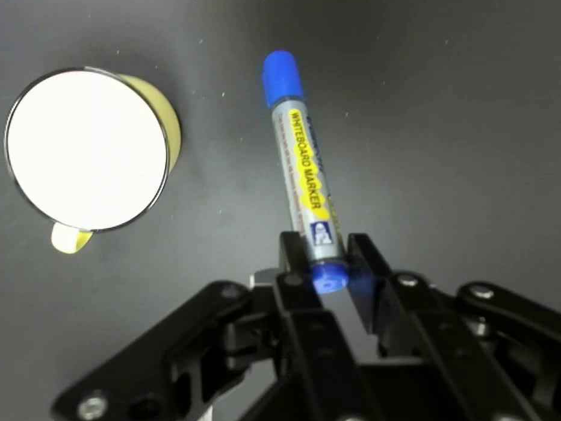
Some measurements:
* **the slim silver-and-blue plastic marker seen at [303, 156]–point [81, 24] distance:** 22.1 cm
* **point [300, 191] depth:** 17.8 cm
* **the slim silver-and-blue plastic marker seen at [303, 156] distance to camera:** 18.8 cm
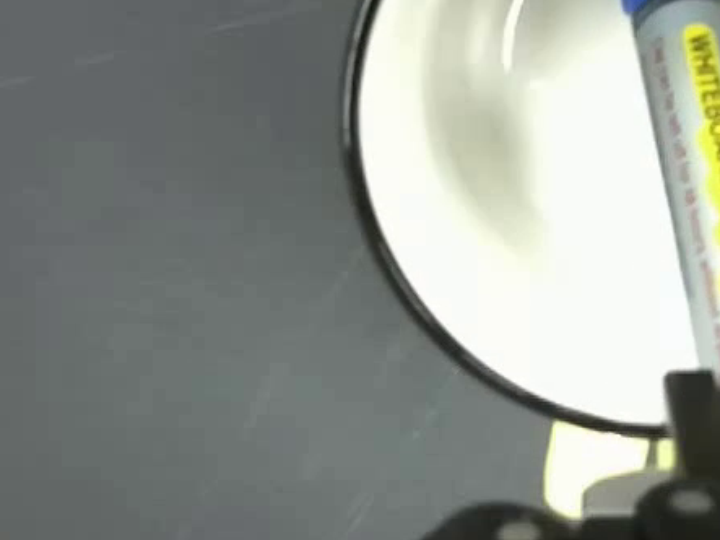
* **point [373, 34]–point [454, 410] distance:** 12.9 cm
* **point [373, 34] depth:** 17.1 cm
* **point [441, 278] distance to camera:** 18.1 cm
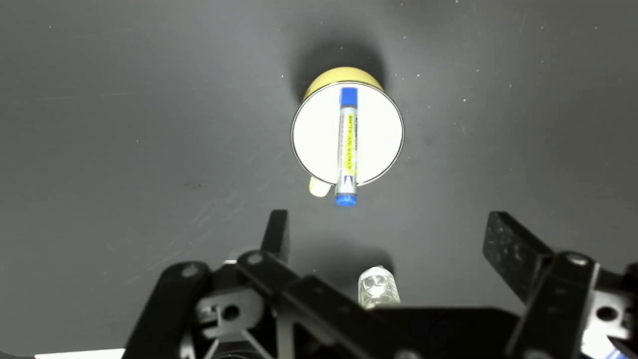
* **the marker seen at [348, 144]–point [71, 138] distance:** 32.4 cm
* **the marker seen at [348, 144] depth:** 28.9 cm
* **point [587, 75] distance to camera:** 36.4 cm
